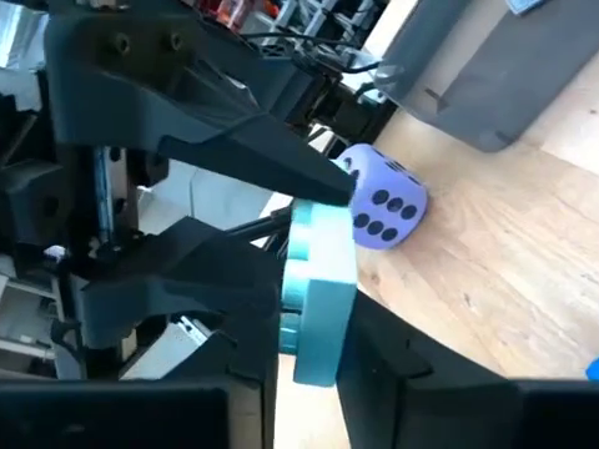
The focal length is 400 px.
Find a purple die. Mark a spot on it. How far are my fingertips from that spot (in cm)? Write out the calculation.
Where the fingertips would meet: pixel (299, 295), depth ≈ 10.9 cm
Purple die: pixel (389, 198), depth ≈ 37.5 cm
Forward = object depth - fingertip depth = 37.5 - 10.9 = 26.6 cm
Right of the fingertips ≈ 11.0 cm
Down from the fingertips ≈ -4.4 cm
Total distance = √(forward² + right² + down²) = √(26.6² + 11.0² + (-4.4)²) = 29.1 cm
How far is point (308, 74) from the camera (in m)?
0.457
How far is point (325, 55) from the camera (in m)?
0.501
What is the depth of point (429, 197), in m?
0.400
